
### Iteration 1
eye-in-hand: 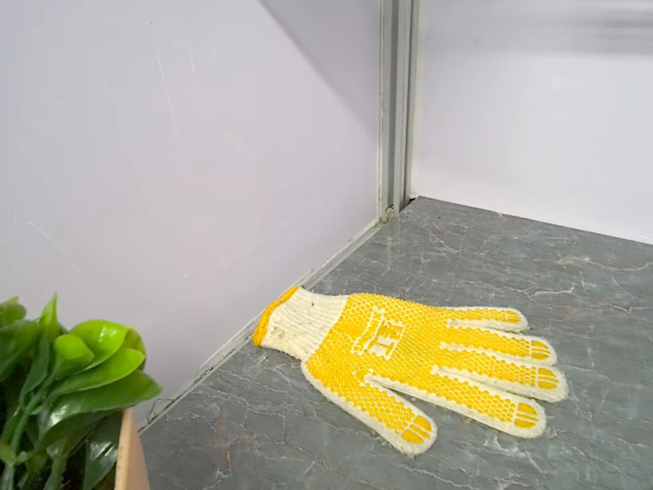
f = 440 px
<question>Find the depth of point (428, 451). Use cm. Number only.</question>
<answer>27.4</answer>
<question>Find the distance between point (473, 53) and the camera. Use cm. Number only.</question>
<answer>52.9</answer>
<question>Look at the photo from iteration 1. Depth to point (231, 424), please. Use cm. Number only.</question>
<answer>30.2</answer>

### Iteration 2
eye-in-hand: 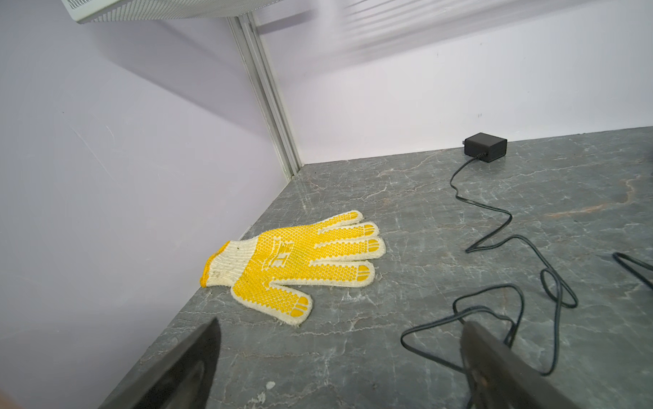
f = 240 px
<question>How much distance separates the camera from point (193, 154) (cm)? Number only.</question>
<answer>39.0</answer>
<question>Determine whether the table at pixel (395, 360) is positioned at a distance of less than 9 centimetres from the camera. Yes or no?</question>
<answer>No</answer>
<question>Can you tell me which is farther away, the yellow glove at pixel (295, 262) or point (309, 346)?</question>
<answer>yellow glove at pixel (295, 262)</answer>
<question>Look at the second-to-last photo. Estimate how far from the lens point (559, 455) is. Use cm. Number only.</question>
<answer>26.6</answer>

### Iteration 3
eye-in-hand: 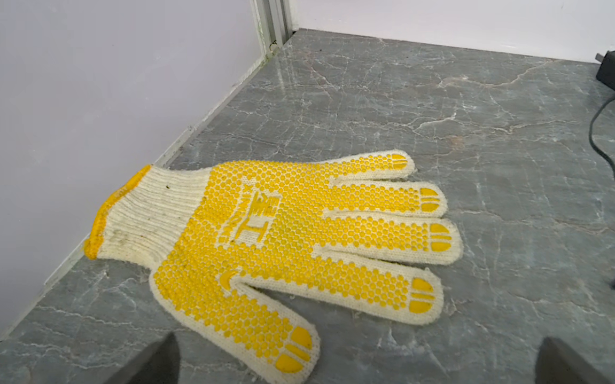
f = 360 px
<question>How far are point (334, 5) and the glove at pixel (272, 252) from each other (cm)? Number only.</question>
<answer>32.7</answer>
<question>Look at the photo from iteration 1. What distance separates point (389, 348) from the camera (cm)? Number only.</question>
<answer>34.5</answer>
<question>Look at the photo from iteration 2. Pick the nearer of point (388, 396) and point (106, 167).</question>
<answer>point (388, 396)</answer>
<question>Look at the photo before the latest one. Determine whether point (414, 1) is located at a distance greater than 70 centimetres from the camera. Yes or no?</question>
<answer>No</answer>
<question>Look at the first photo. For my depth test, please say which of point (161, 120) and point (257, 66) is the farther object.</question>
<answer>point (257, 66)</answer>
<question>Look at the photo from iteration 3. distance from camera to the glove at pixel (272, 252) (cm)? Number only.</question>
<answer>23.4</answer>
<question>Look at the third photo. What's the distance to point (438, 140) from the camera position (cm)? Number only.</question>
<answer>28.7</answer>
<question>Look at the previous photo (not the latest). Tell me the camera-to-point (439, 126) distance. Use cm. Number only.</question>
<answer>45.1</answer>
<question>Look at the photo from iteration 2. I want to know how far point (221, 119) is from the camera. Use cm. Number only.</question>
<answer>43.7</answer>
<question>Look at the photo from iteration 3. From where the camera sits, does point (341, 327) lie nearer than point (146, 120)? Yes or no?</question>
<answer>Yes</answer>
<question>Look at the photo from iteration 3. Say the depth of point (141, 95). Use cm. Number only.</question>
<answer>34.0</answer>
